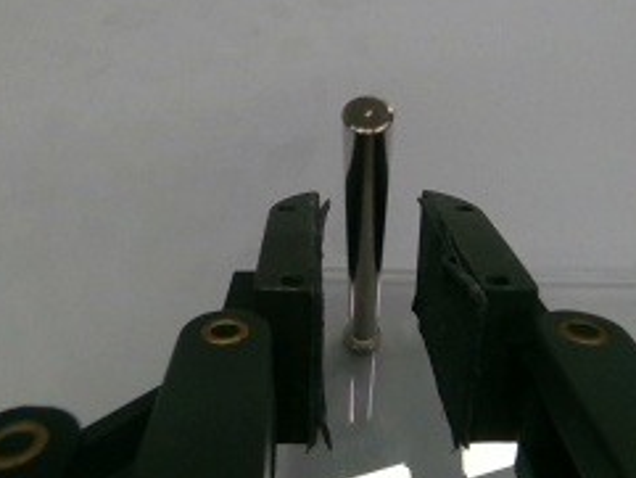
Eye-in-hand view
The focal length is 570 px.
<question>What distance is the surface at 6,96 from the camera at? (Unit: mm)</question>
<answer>Approximately 178 millimeters.</answer>
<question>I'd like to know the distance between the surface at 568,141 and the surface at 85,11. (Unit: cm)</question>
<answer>Approximately 17 centimeters.</answer>
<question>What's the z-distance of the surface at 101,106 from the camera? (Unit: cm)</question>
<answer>Approximately 17 centimeters.</answer>
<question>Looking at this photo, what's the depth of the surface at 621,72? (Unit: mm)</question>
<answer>Approximately 167 millimeters.</answer>
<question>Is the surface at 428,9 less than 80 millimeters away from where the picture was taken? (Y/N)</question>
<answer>N.</answer>
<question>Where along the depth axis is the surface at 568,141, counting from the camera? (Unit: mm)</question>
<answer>Approximately 155 millimeters.</answer>
